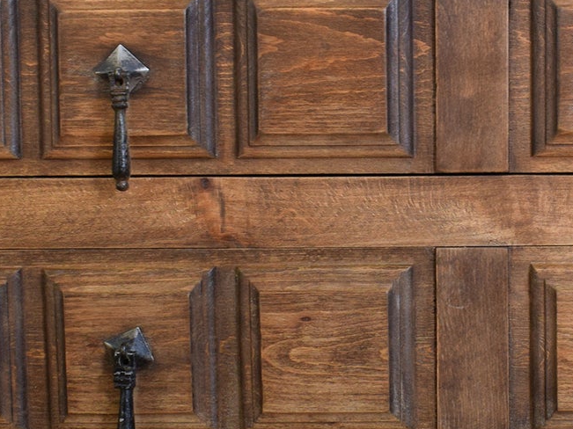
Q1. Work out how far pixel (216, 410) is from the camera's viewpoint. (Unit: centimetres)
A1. 111.3

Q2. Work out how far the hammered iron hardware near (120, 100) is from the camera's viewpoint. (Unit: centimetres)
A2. 107.0

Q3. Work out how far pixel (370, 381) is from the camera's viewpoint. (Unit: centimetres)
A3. 111.0

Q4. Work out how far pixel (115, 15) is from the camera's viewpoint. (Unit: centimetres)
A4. 108.6

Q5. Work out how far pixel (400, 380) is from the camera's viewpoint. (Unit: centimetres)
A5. 111.3

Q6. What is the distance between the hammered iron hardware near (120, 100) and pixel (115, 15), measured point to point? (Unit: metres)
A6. 0.069

